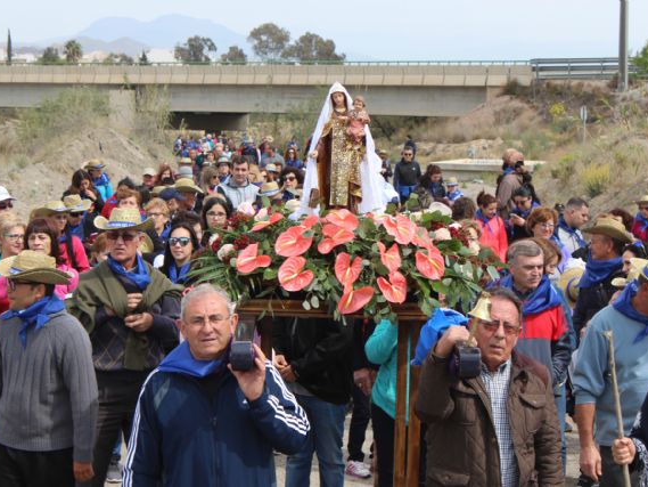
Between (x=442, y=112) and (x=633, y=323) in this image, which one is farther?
(x=442, y=112)

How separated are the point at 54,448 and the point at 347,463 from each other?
3.01 metres

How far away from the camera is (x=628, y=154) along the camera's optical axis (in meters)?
21.0

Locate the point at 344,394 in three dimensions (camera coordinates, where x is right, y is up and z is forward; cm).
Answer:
(12, -88, 604)

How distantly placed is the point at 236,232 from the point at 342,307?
0.89 m

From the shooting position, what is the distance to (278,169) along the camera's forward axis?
1856 cm

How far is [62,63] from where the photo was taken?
212 ft

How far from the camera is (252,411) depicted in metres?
3.89

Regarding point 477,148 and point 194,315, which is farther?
point 477,148

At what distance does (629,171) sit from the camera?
787 inches

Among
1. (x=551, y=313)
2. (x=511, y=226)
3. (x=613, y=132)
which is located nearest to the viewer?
(x=551, y=313)

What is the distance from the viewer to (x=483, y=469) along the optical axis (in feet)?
14.0

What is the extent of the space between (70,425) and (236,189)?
7.88 metres

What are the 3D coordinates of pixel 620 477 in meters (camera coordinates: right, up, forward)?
(1.53, -1.21, 5.33)

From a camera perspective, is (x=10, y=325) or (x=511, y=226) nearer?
(x=10, y=325)

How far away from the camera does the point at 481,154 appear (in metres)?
43.5

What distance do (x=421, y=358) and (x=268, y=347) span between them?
1.17m

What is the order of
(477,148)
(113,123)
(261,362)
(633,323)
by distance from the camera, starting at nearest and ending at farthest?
1. (261,362)
2. (633,323)
3. (113,123)
4. (477,148)

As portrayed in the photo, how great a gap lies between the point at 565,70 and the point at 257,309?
156ft

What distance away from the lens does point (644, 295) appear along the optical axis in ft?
17.0

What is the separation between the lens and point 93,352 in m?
5.93

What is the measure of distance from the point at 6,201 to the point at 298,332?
17.4 feet

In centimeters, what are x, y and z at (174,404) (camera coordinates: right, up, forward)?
(-58, -62, 398)
